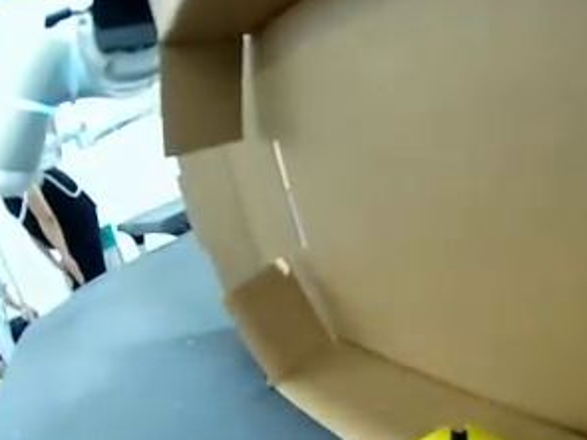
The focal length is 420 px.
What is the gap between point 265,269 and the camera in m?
0.190

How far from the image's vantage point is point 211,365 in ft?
0.694

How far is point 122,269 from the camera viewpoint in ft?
1.996

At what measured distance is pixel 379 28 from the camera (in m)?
0.107

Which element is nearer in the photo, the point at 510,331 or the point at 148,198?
the point at 510,331

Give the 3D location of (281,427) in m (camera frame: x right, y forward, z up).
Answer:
(-0.009, 0.143, -0.075)

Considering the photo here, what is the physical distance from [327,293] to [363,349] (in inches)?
1.12

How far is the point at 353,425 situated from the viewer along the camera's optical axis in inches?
5.08

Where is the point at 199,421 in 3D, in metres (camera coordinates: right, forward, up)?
(-0.047, 0.165, -0.082)

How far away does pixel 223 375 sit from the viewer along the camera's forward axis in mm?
198

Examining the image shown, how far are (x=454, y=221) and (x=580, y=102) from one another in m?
0.048

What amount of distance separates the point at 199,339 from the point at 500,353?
0.637 ft

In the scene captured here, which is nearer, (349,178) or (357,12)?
(357,12)

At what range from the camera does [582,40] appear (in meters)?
0.061

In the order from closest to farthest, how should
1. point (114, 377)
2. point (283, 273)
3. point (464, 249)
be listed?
point (464, 249), point (283, 273), point (114, 377)

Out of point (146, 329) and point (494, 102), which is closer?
point (494, 102)

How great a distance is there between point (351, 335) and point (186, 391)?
9.1cm

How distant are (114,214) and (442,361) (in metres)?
2.674

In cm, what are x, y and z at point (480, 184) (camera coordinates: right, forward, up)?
(4.4, 9.2, 0.9)

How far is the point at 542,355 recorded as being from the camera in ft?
0.293

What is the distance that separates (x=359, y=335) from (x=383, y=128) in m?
0.091

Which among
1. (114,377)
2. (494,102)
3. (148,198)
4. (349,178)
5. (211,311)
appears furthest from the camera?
(148,198)

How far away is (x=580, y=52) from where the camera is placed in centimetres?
6.2
